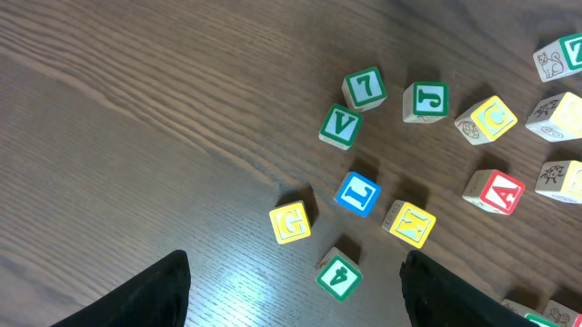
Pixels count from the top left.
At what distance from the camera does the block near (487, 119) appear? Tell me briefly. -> I'd say 0.249 m.
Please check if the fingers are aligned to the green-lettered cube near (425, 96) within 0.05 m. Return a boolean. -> false
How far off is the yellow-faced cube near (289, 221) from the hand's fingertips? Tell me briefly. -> Estimated at 0.161 m.
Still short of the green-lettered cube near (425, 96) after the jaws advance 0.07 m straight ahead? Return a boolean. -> true
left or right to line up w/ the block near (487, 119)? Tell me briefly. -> I'm going with right.
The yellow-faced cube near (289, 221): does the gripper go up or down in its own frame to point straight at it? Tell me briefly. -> You'd move down.
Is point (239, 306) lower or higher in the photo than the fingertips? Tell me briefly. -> Point (239, 306) is lower in the photo.
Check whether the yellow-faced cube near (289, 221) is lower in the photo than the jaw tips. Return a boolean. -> False.
